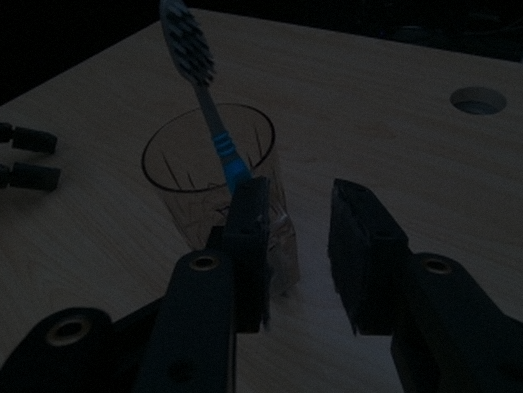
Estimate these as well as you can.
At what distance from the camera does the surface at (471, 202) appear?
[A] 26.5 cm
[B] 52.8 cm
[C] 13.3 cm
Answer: A
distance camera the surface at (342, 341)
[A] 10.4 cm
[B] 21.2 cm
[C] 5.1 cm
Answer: B
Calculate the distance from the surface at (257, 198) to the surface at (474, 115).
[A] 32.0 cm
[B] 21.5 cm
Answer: A
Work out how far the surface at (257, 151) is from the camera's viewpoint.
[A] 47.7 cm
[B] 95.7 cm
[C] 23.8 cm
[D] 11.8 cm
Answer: C
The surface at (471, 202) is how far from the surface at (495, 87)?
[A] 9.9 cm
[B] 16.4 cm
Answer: B
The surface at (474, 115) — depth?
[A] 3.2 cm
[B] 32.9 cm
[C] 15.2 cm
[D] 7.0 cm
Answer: B
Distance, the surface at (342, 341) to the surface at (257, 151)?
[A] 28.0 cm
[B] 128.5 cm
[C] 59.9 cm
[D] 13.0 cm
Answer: D
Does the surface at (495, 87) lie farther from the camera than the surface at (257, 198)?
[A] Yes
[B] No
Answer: A
